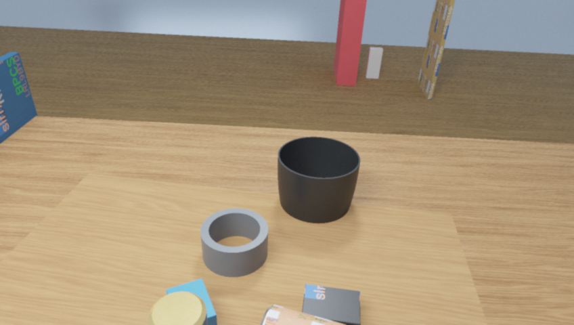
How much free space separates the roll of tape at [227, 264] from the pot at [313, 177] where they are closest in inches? 2.8 inches.
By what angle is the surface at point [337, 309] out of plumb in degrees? 90 degrees.
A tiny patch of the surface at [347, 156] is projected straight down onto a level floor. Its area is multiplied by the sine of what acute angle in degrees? 1 degree.
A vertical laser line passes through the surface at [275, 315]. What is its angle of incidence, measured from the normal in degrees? 4 degrees.
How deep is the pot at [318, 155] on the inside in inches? 3.5 inches.
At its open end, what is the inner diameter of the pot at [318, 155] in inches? 5.3 inches.
